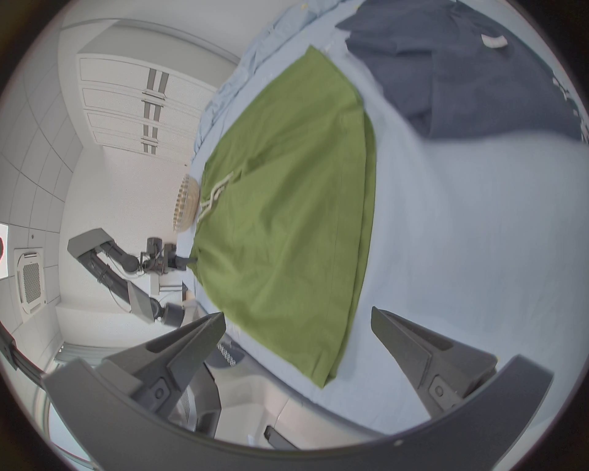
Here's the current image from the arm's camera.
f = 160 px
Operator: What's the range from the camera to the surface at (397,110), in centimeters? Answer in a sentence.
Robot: In this image, the depth of the surface at (397,110) is roughly 10.5 cm.
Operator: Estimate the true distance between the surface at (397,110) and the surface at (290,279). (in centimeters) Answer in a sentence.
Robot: The distance of the surface at (397,110) from the surface at (290,279) is about 19.9 cm.
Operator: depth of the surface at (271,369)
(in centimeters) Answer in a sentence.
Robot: The depth of the surface at (271,369) is 18.9 cm.
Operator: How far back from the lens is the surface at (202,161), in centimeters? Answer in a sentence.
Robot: Along the camera's viewing axis, the surface at (202,161) is 74.0 cm out.
